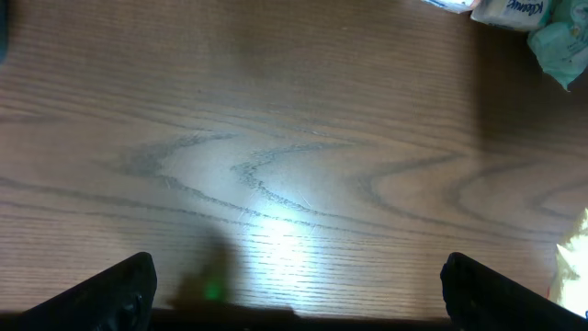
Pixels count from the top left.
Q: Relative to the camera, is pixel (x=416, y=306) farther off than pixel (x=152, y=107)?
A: yes
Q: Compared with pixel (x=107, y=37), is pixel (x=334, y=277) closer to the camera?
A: no
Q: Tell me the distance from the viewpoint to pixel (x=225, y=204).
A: 27.6 cm
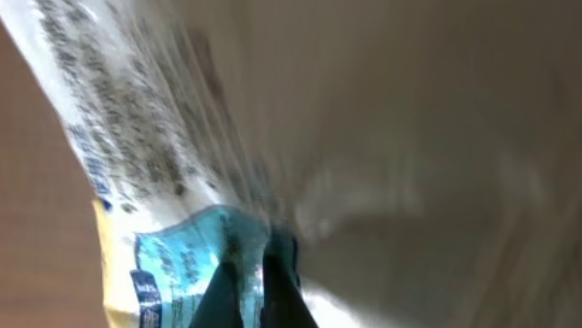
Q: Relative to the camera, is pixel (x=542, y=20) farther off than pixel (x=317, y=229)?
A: no
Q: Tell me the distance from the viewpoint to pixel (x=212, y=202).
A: 10.1 cm
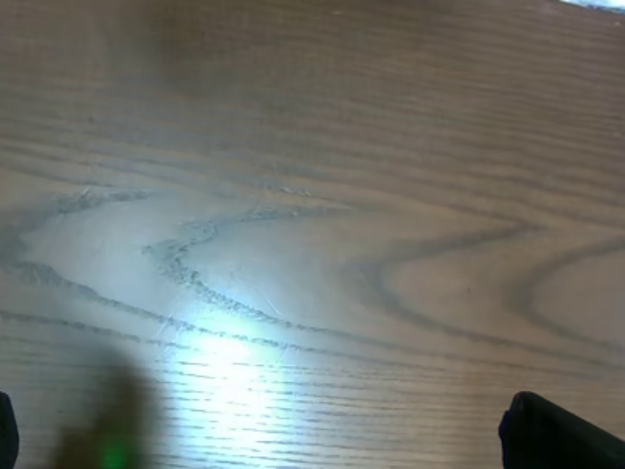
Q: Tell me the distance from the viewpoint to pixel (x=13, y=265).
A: 24.5 cm
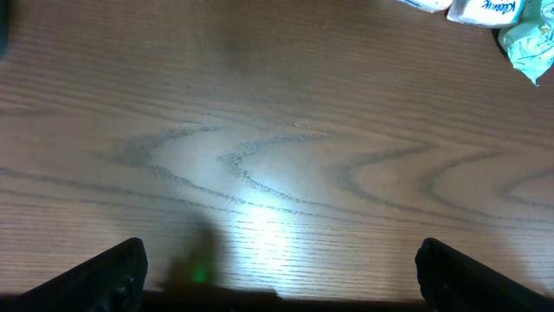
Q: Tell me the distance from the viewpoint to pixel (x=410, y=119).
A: 27.7 cm
